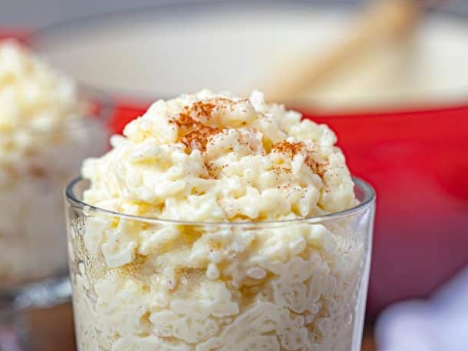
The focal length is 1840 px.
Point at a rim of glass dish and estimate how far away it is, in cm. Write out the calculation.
Position in the image: (232, 224)
Endpoints: (66, 199), (369, 206)
Size in pixels = √((369 − 66)² + (206 − 199)²) = 303 px
Physical size ≈ 8.8 cm
Distance = focal length × physical size / size in pixels = 1840 × 8.8 / 303 = 53.4 cm
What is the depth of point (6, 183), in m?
0.635
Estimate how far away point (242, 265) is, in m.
0.512
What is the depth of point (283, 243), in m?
0.511
